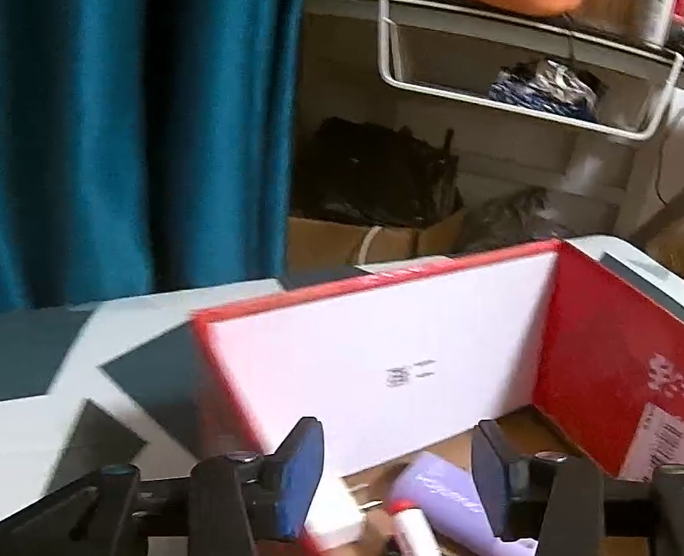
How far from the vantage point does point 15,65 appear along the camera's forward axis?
0.342 metres

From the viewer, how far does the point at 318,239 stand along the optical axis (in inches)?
35.80

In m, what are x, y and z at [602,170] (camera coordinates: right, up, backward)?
(0.574, 0.245, -1.160)

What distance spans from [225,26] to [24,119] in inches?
6.92

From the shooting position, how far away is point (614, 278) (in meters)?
0.297

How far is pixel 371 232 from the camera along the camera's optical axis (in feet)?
2.965

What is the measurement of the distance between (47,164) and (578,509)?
1.402 feet

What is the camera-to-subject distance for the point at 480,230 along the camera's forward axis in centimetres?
109.9

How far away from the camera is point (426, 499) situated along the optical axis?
28.3 cm

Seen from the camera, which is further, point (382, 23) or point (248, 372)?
point (382, 23)

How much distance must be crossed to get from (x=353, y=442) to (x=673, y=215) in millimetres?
865

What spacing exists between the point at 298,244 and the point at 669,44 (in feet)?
2.025

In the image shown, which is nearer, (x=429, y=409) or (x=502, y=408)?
(x=429, y=409)

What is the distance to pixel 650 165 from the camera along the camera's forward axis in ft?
3.574

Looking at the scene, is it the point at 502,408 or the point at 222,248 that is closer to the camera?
the point at 502,408

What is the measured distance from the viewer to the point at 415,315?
29.3 centimetres

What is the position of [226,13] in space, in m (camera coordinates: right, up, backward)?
(-0.097, 0.214, -0.423)

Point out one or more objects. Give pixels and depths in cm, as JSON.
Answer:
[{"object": "marker", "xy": [425, 552], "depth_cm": 24.4}]
